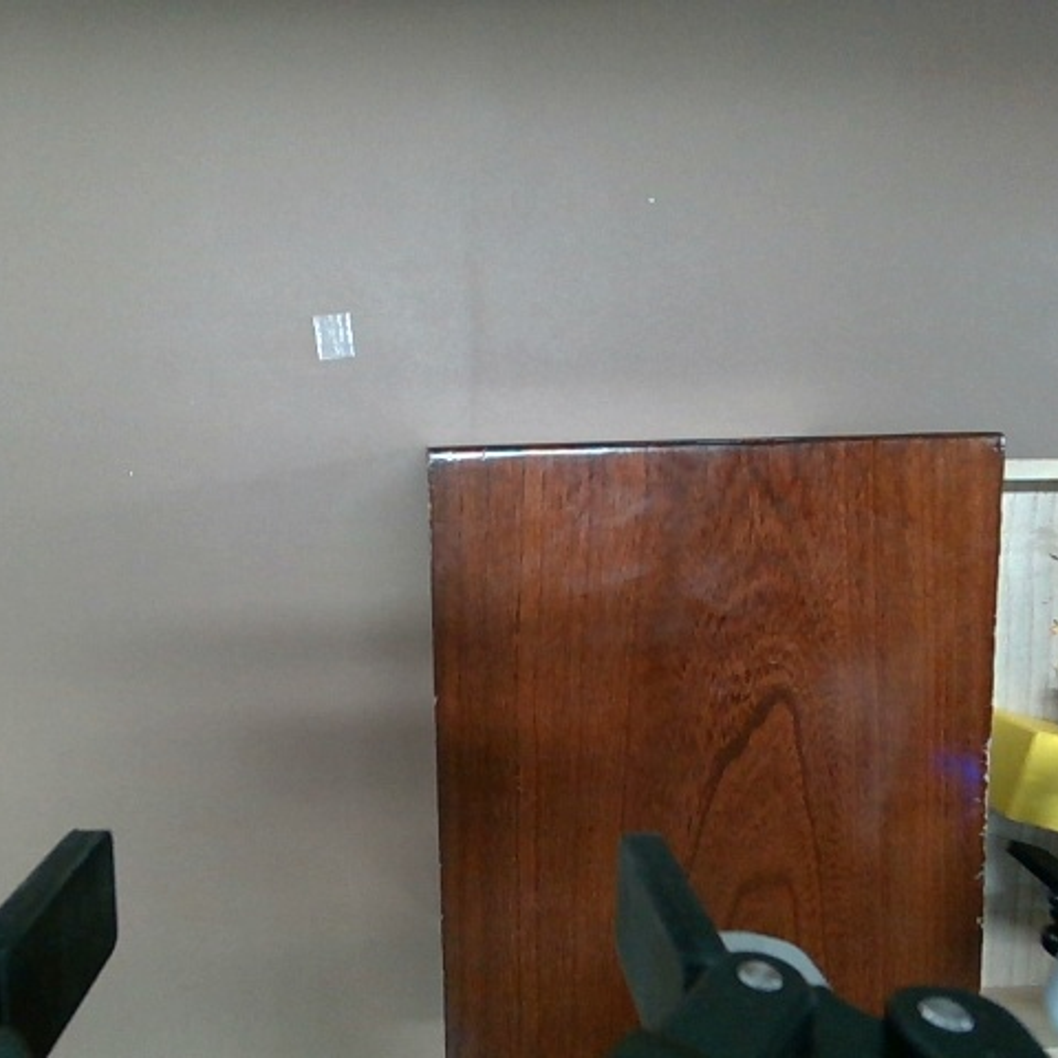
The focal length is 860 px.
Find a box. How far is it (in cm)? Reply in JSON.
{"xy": [713, 728], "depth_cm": 38.7}
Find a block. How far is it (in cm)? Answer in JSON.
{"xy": [1050, 774], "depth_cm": 43.4}
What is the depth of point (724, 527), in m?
0.38
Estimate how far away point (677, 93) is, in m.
0.56
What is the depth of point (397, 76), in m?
0.55
